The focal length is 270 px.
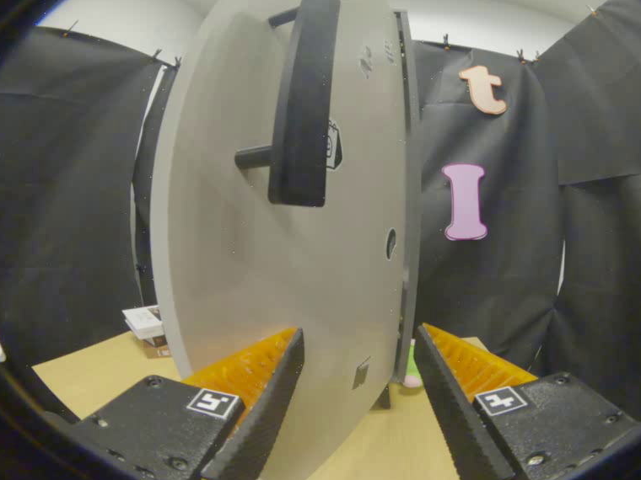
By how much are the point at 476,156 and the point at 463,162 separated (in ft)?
0.187

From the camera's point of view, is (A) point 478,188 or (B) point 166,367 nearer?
(B) point 166,367

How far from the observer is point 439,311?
0.857 meters

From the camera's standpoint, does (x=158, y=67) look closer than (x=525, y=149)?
No

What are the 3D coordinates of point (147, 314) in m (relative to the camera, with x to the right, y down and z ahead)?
(-0.533, 0.266, 0.669)

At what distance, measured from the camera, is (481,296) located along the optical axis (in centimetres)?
80.9

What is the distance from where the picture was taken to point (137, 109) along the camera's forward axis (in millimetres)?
887

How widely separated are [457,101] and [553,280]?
82.6 cm

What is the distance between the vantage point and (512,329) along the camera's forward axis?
763 mm

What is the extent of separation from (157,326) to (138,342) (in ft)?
0.393

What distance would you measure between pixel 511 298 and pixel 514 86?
92.3cm

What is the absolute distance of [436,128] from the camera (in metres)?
0.777

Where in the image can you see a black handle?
[305,98]

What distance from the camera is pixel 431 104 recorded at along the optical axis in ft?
2.534

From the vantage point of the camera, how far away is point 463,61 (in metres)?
0.712

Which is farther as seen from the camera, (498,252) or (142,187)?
(142,187)

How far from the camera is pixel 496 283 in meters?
0.786

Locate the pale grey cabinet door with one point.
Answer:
[275,254]

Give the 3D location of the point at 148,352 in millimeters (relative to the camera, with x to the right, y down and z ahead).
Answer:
(-507, 379, 597)
